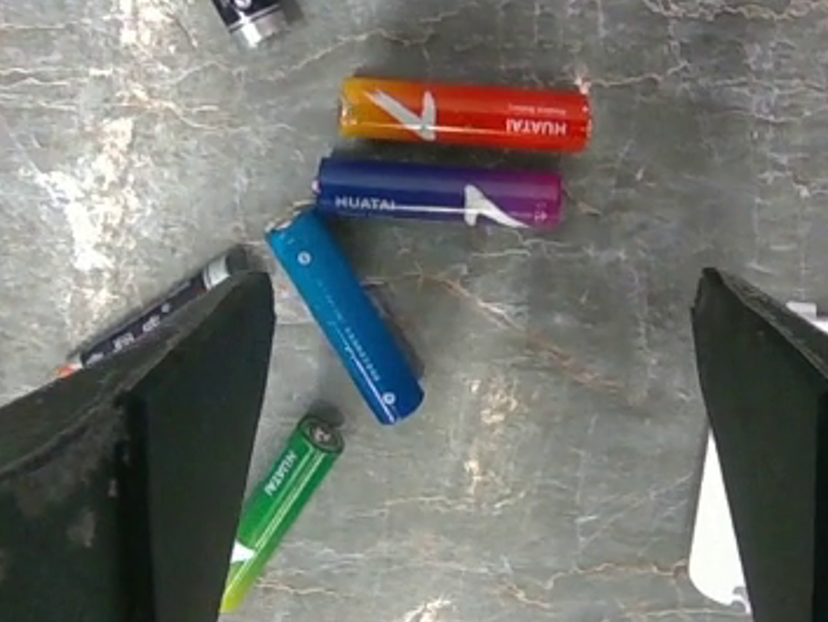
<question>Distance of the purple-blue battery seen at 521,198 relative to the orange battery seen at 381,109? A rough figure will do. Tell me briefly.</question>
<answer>The distance is about 3cm.</answer>
